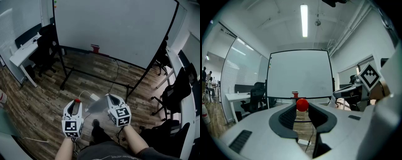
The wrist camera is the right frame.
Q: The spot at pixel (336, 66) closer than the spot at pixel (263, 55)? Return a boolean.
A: False
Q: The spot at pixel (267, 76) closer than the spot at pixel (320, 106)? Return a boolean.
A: False
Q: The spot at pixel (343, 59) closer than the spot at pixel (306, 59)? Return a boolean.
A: False
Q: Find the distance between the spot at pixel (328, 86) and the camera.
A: 73.8 cm.
